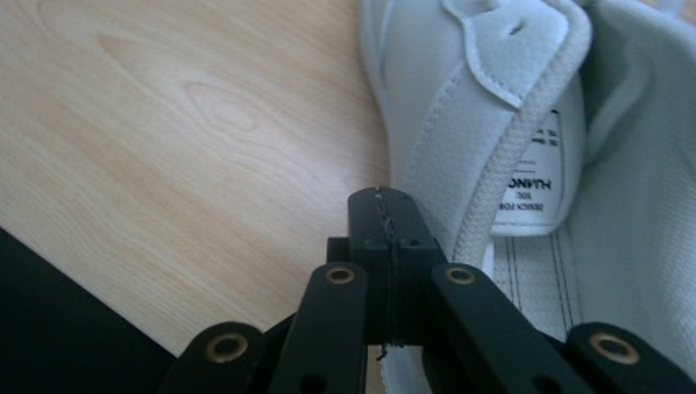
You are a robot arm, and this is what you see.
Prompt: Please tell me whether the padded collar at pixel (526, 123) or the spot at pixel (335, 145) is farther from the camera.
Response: spot at pixel (335, 145)

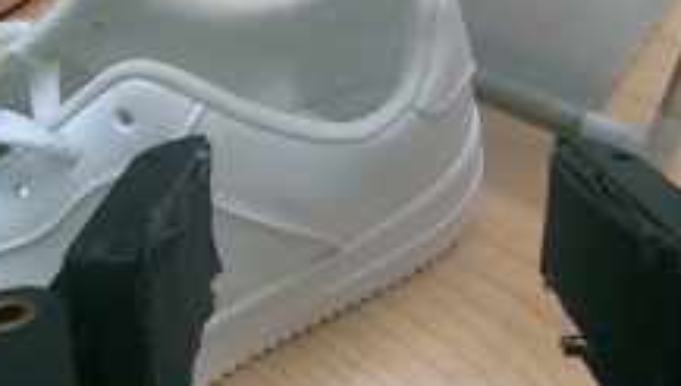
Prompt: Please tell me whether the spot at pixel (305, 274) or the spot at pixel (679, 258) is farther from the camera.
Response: spot at pixel (305, 274)

